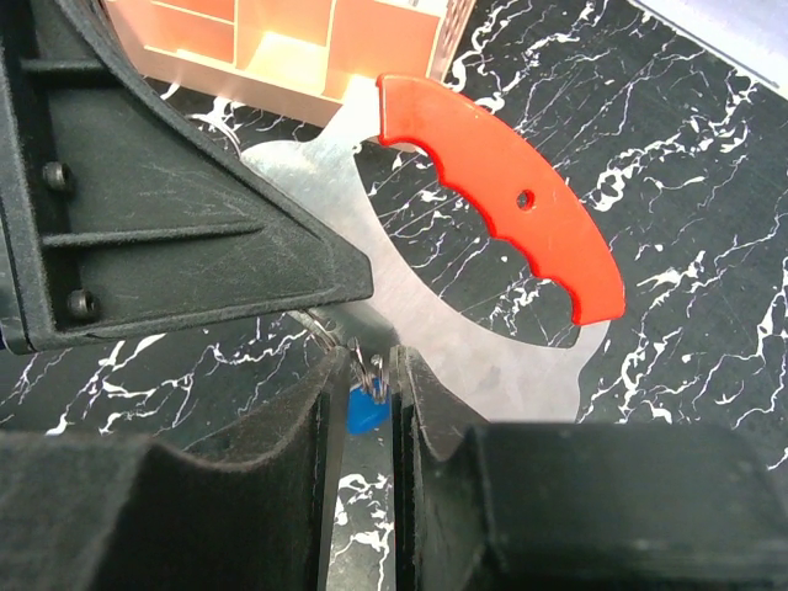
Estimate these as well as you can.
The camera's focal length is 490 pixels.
<question>To grab the orange slotted organiser at pixel (280, 56), do I steer left or right?</question>
<answer>left</answer>
<question>Figure out whether the red grip at pixel (523, 200) lies left or right of the hand.</question>
<answer>right</answer>
<question>How far in front of the end effector tip, along its axis, is the orange slotted organiser at pixel (280, 56) (cm)? Digits only.</question>
<answer>35.5</answer>
